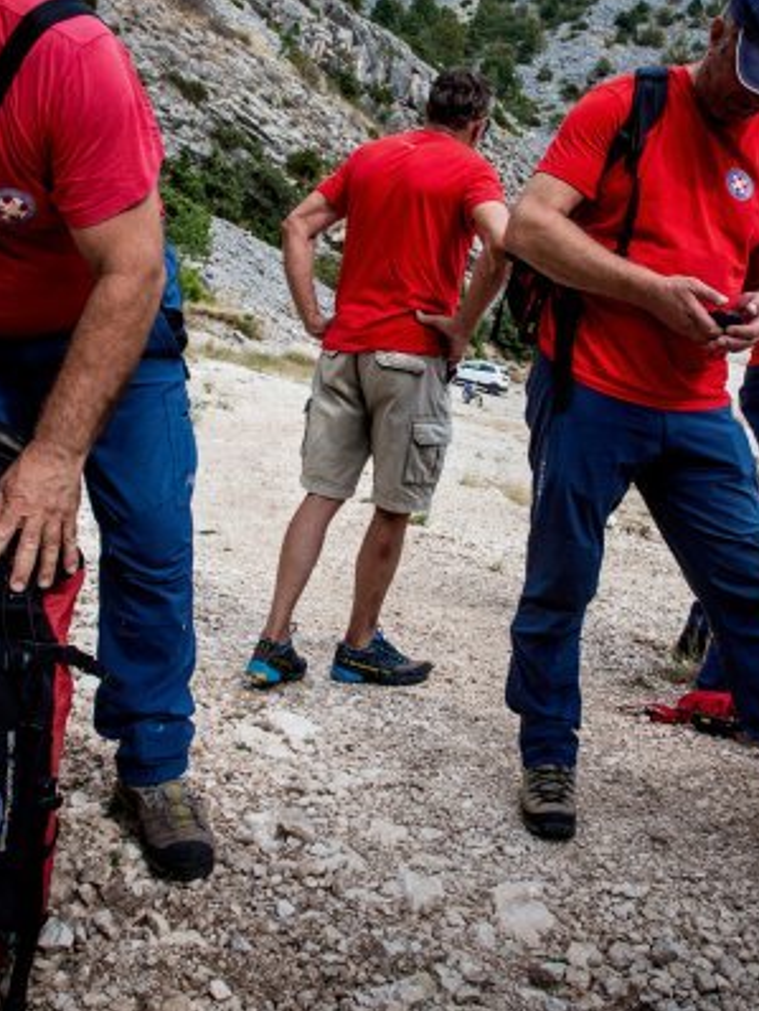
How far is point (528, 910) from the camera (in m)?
2.19
